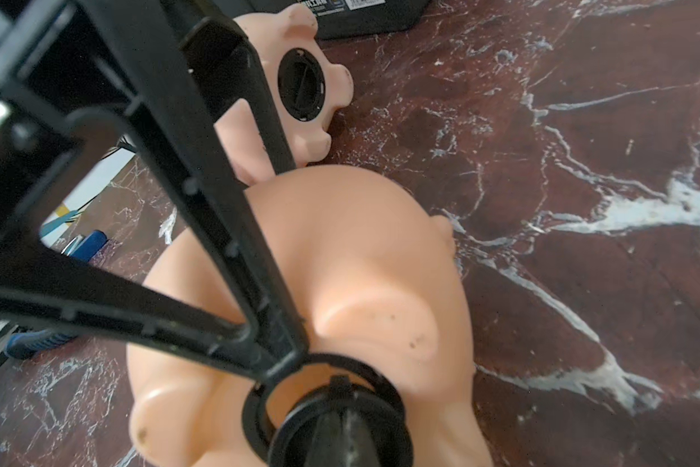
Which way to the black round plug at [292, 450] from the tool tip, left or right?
Left.

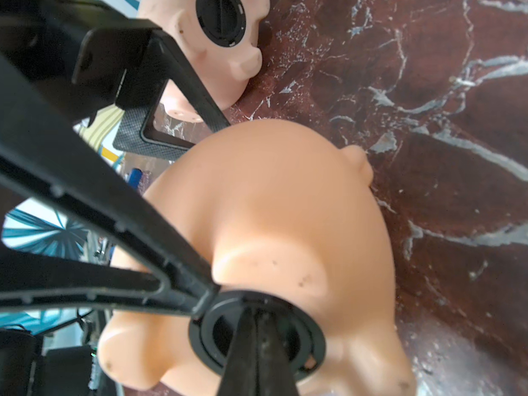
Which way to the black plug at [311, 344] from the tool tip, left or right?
Right.

